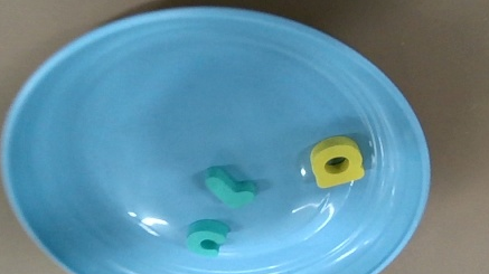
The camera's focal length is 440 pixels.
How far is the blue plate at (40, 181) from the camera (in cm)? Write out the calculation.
Actual size: about 18.5 cm
Opposite edges: (1, 163), (429, 163)
Size in pixels = 429 - 1 = 428 px
Distance = focal length * actual size / size in pixels = 440 * 18.5 / 428 = 19.0 cm
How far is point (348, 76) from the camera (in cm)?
16.9
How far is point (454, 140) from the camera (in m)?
0.211
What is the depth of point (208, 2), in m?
0.168
